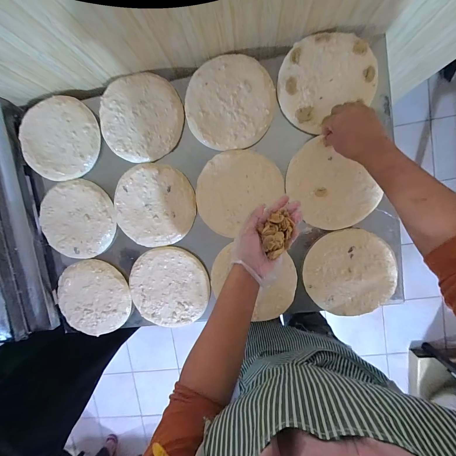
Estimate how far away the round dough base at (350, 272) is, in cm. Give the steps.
Edges: (302, 272), (397, 272)
Physical size ≈ 21.9 cm
Size in pixels = 397 − 302 = 95 px
Focal length ≈ 230 px
Depth = focal length × physical size ÷ size in pixels = 230 × 21.9 ÷ 95 = 53.0 cm
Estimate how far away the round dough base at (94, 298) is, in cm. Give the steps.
Edges: (95, 259), (95, 336)
Physical size ≈ 20.2 cm
Size in pixels = 336 − 259 = 77 px
Depth = focal length × physical size ÷ size in pixels = 230 × 20.2 ÷ 77 = 60.3 cm
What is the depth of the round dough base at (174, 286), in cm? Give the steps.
Edges: (129, 286), (210, 286)
Physical size ≈ 20.7 cm
Size in pixels = 210 − 129 = 81 px
Depth = focal length × physical size ÷ size in pixels = 230 × 20.7 ÷ 81 = 58.8 cm
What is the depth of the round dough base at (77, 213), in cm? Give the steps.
Edges: (78, 178), (78, 259)
Physical size ≈ 20.5 cm
Size in pixels = 259 − 178 = 81 px
Depth = focal length × physical size ÷ size in pixels = 230 × 20.5 ÷ 81 = 58.2 cm
